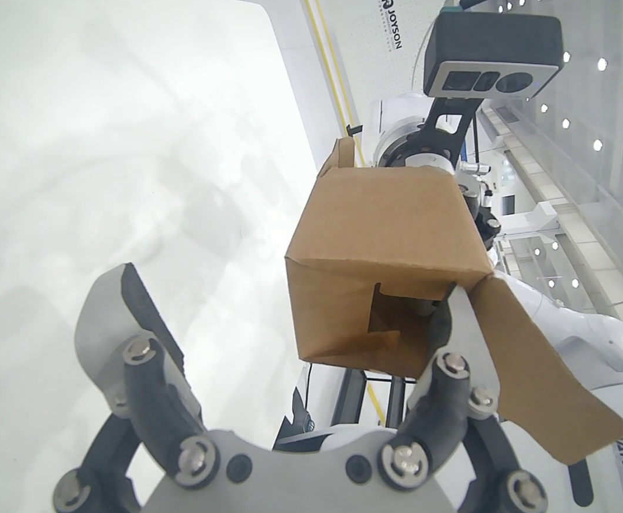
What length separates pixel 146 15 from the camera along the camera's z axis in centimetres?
29.1

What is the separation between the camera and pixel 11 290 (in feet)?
0.56

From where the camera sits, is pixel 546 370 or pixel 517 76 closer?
pixel 546 370

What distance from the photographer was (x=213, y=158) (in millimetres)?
369

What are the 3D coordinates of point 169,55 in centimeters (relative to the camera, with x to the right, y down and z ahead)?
(-16.3, -23.3, 31.8)

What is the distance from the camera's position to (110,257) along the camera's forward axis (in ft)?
0.78

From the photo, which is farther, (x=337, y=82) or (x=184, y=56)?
(x=337, y=82)

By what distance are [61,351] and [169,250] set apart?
132 millimetres

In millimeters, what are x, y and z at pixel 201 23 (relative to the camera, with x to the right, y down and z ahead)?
(-147, -312, 368)

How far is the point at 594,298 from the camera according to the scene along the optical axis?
4.21 m

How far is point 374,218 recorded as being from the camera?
13.2cm

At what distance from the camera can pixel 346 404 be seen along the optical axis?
79.28 inches

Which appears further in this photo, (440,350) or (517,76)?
(517,76)

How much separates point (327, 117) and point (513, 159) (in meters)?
5.15

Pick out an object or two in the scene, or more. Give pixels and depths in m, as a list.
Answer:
- carton (378, 232): 0.123 m

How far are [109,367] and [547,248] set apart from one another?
22.112ft

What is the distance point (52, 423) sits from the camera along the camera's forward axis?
17.8 cm

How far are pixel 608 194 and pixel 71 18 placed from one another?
6.32 metres
